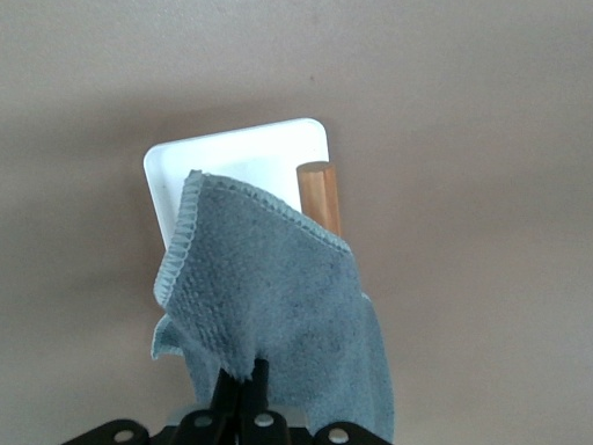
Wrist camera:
Question: When you look at this photo, can you tell me which of the two, the spot at (443, 132) or the spot at (72, 5), is positioned farther away from the camera that took it?
Answer: The spot at (443, 132).

Question: From the camera, how far is the spot at (262, 230)?
Answer: 14.9 cm.

Question: Compute the depth of the spot at (138, 330) in camera coordinates.
Answer: 28.8 cm.

Question: Using depth, how far is the spot at (138, 330) from the spot at (262, 230)?
Answer: 18.0 cm.

Question: Tell me the distance from the camera to the spot at (277, 172).
Answer: 26.6 cm.

Question: What's the camera depth reading for the spot at (139, 301)?
Answer: 28.1 cm.

